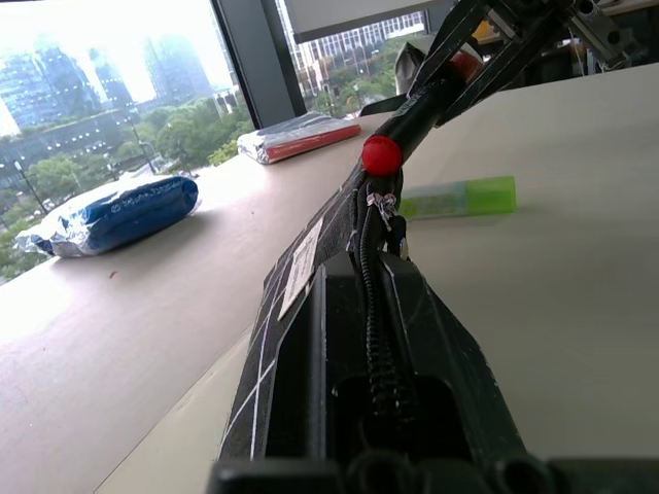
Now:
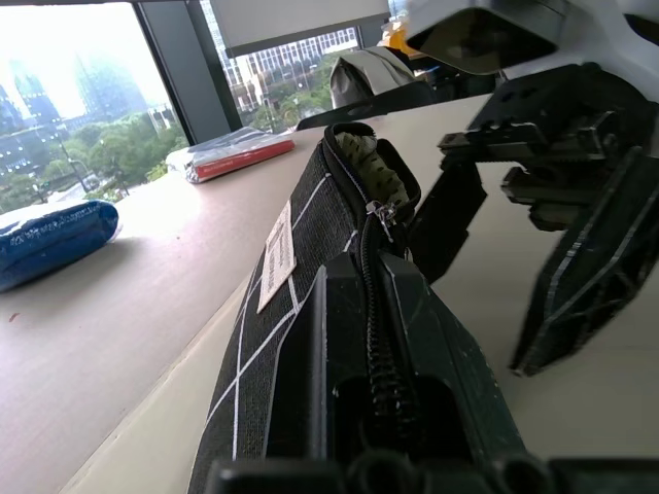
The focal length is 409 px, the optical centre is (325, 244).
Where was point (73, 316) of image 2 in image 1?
[164, 276]
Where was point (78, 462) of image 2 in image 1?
[184, 392]
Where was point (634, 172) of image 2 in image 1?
out of view
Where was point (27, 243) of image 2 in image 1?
[123, 211]
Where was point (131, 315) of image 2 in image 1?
[216, 277]
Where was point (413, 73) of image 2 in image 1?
[482, 58]
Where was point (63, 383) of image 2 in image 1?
[162, 330]
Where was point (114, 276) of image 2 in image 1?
[197, 244]
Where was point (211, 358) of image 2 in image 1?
hidden
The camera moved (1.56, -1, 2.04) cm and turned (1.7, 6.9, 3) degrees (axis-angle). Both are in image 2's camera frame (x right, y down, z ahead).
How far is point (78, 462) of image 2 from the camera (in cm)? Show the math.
In image 1: (184, 392)
Lens distortion: small
With the camera's turn undone = (184, 392) rotated by (-1.7, -6.9, -3) degrees = (133, 423)
Parallax in x = 133 − 78 = 55 px
Pixels from centre = 133 − 325 = -192 px
Depth = (focal length × move right − pixels from centre × move ahead) / parallax = (409 × 1.56 − (-192) × 2.04) / 55 = (638.04 − (-391.68)) / 55 = 1029.72 / 55 = 18.7 cm
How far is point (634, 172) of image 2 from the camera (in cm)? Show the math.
In image 1: out of view, so can't triangulate
Depth ≈ 11.8 cm
